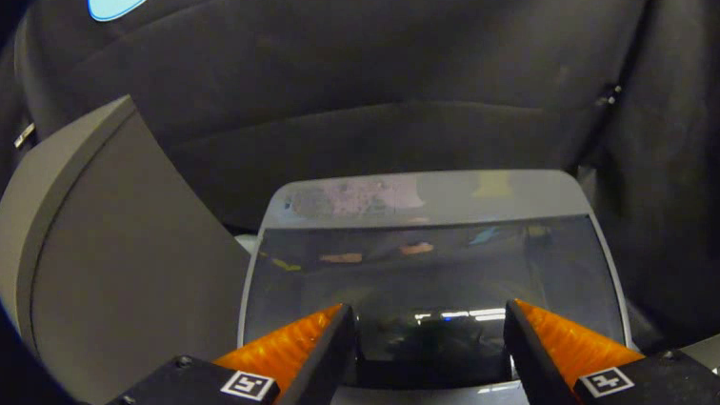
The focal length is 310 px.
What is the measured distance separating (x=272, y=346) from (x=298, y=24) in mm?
621

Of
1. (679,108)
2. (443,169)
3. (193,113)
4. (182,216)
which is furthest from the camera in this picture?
(443,169)

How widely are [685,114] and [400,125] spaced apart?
0.719 m

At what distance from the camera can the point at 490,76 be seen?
0.588 meters

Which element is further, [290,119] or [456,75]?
[290,119]

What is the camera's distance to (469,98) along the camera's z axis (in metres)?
0.641

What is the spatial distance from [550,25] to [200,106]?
2.791 ft

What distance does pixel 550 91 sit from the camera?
1.961 feet

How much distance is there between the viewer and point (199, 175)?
0.868 meters

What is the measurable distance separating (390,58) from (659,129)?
0.691 m

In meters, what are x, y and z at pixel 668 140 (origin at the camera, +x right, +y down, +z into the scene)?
(0.725, -0.159, 0.436)

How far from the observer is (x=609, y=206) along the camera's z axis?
716mm

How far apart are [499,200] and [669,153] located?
0.613m

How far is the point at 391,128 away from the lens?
724 millimetres

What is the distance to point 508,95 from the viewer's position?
62.4 cm

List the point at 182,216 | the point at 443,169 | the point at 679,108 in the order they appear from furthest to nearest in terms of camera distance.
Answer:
the point at 443,169 → the point at 679,108 → the point at 182,216

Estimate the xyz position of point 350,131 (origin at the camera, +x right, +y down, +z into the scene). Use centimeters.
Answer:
(-2.9, -19.6, 73.8)

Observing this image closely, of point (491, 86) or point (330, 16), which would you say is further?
point (491, 86)

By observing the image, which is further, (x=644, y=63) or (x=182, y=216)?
(x=644, y=63)

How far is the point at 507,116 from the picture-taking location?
2.218 feet

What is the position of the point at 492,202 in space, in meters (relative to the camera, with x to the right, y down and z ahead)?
(0.141, 0.001, 0.307)

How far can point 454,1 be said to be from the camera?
0.450m

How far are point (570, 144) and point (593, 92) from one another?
20.8cm
